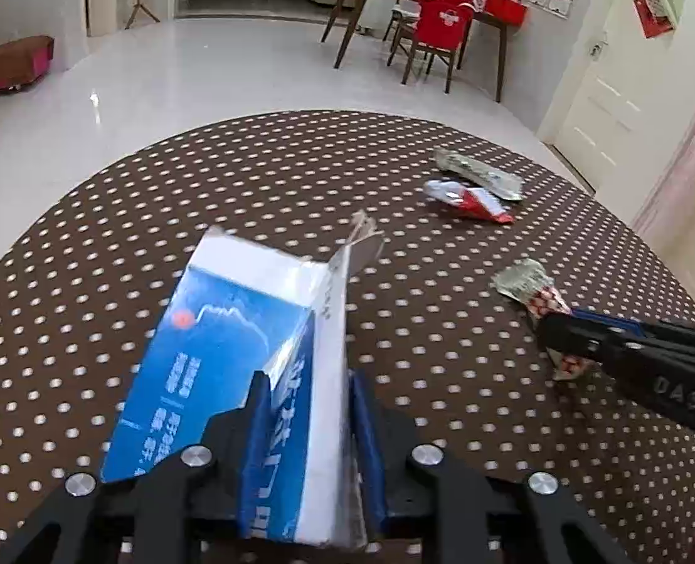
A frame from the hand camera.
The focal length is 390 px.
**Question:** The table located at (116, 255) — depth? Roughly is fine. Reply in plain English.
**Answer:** Maybe 17 cm.

